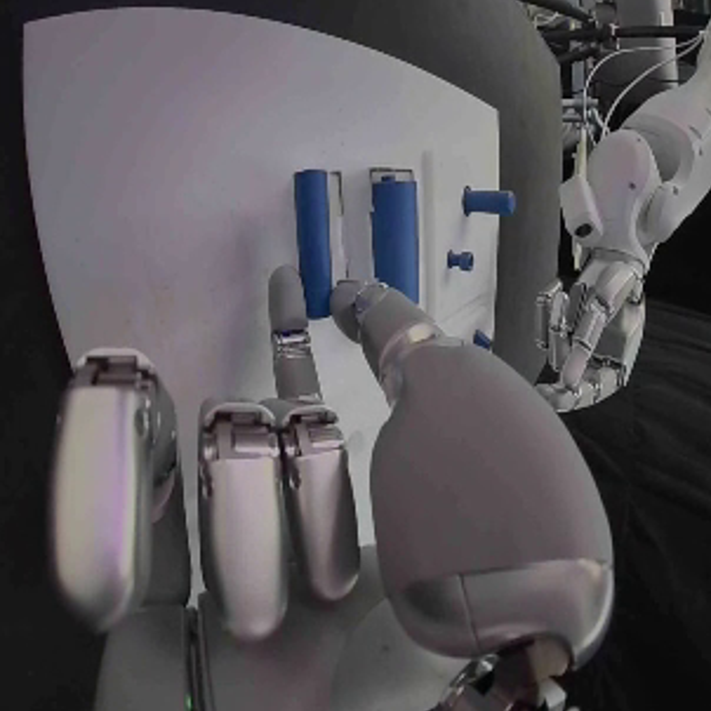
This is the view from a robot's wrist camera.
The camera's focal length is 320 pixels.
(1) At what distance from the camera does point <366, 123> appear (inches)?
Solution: 6.8 inches
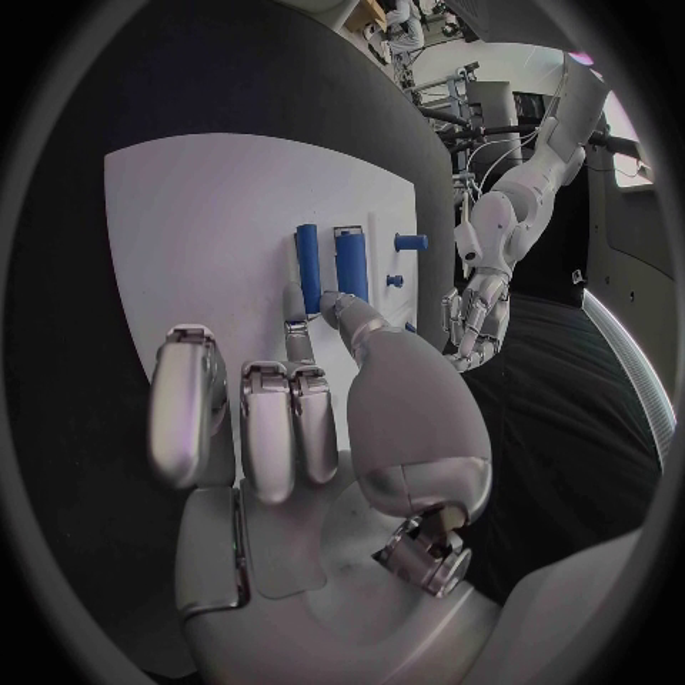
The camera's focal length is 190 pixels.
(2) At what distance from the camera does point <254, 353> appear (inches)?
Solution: 5.3 inches
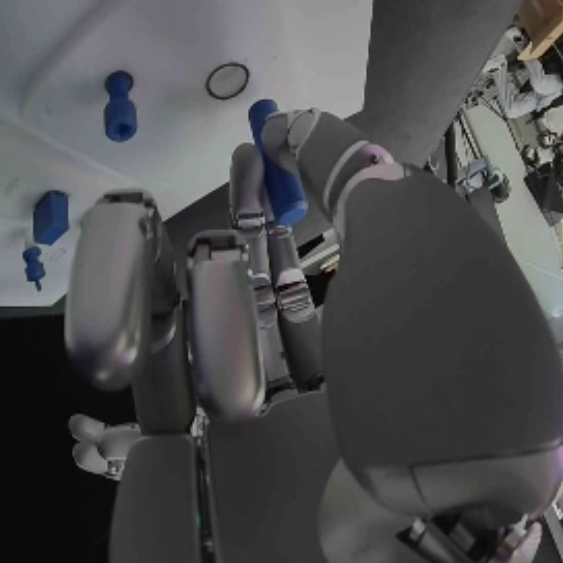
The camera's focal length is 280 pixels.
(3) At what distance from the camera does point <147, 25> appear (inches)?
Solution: 3.1 inches
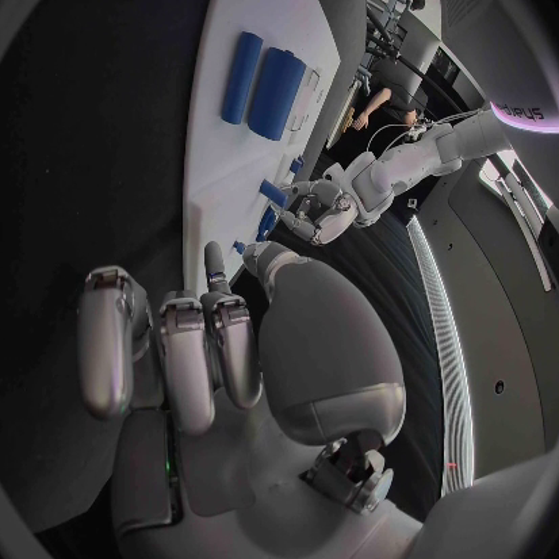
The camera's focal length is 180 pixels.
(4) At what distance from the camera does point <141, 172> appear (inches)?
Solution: 2.9 inches
